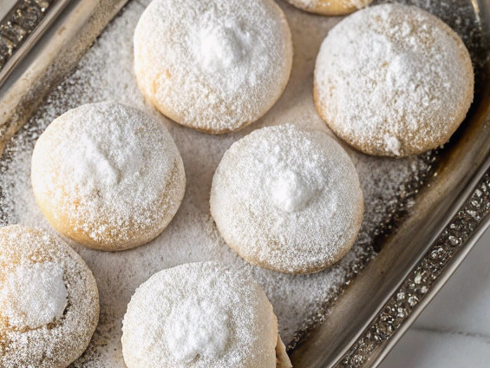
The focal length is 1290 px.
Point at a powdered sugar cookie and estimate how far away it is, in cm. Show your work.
Pixel: (200, 339)
Endpoints: (124, 328), (285, 351)
Apparent span = √((285 − 124)² + (351 − 328)²) = 163 px
Real span ≈ 4.9 cm
Depth = focal length × real span / apparent span = 1290 × 4.9 / 163 = 38.8 cm
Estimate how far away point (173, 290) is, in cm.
39.3
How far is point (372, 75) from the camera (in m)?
0.407
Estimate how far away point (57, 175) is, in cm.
39.9
